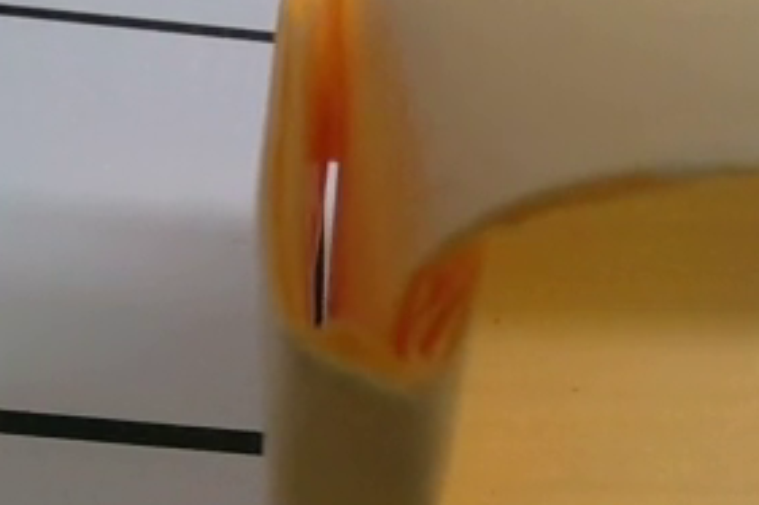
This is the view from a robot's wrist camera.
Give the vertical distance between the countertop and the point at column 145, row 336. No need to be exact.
0 centimetres
